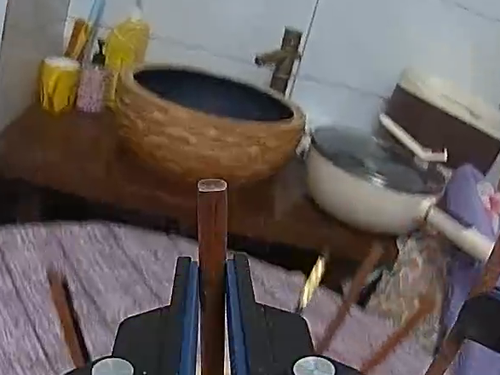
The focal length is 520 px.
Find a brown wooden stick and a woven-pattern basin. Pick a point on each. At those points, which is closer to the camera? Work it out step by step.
Brown wooden stick: pixel (211, 193), depth ≈ 10.9 cm
Woven-pattern basin: pixel (192, 123), depth ≈ 87.7 cm
Compare the depths: 10.9 < 87.7
Answer: brown wooden stick
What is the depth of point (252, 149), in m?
0.910
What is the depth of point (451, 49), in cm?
125.6
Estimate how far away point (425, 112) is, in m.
1.065
